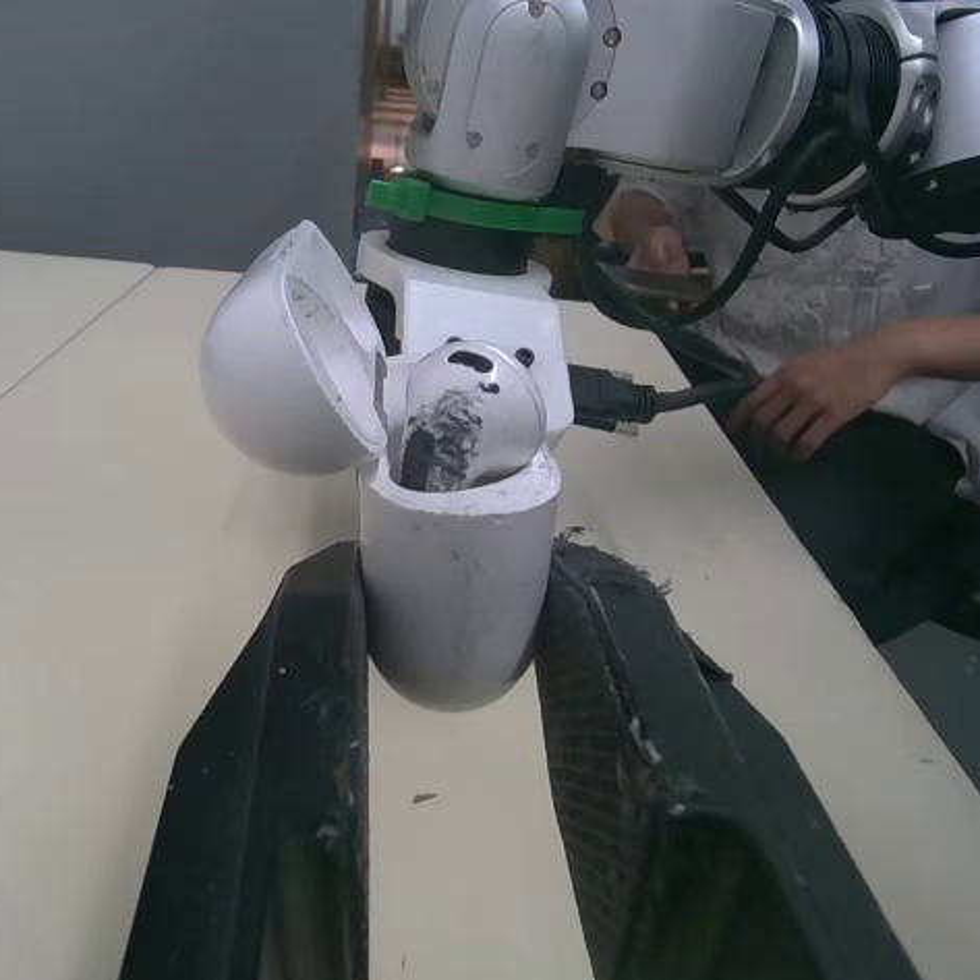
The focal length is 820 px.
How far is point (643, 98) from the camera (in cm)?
24.2
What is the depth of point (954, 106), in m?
0.272
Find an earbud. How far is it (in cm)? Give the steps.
Pixel: (473, 429)
Endpoints: (472, 342), (472, 485)
Size in pixels = 485 - 342 = 143 px
Actual size ≈ 1.4 cm
Depth = focal length * actual size / size in pixels = 820 * 1.4 / 143 = 8.0 cm
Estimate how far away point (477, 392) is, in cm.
7.9
